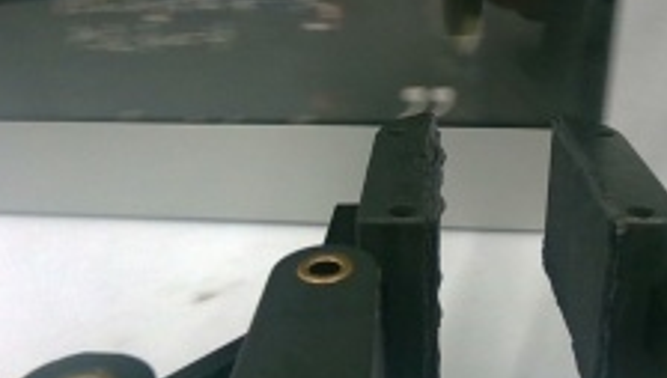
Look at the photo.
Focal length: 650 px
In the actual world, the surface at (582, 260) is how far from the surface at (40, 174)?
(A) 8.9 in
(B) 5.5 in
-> (B)
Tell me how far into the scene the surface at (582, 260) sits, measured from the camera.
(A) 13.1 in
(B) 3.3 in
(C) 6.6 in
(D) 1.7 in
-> (B)
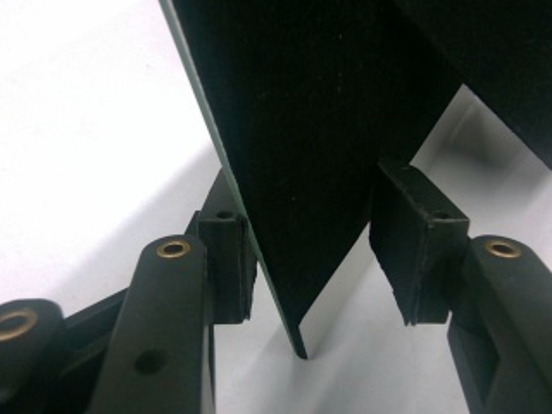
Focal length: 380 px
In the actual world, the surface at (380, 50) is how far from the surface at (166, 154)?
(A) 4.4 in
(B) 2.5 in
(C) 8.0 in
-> (A)
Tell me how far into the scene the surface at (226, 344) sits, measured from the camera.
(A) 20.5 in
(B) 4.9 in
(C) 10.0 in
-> (B)
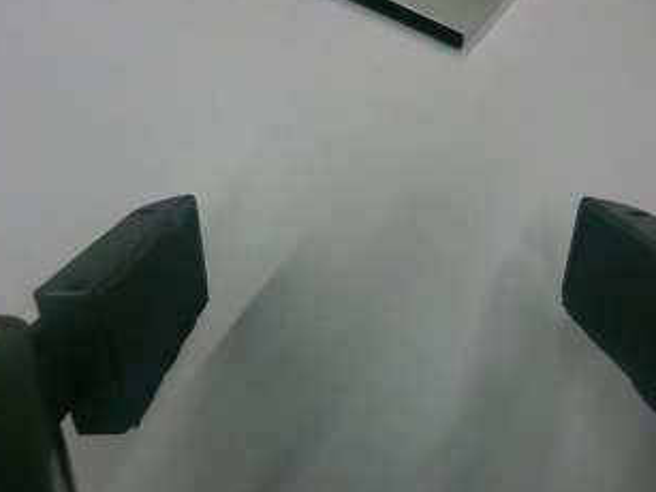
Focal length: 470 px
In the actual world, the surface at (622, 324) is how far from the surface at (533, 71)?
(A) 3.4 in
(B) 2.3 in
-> (A)
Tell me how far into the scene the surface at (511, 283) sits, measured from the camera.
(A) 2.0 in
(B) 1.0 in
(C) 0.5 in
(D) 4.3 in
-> (D)
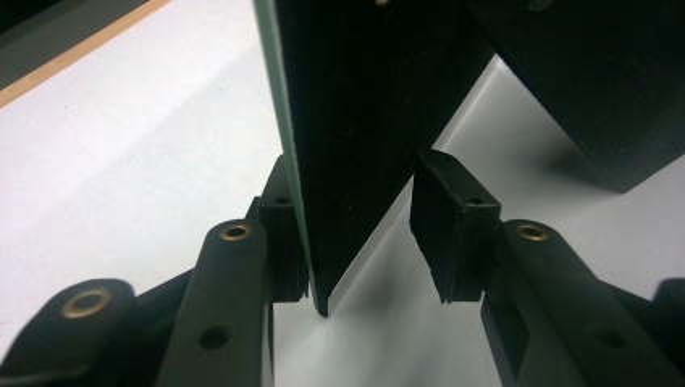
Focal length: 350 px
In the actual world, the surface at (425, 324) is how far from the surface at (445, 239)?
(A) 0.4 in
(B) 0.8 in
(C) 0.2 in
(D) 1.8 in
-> (D)
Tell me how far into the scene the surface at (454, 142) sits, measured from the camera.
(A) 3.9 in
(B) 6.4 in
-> (B)
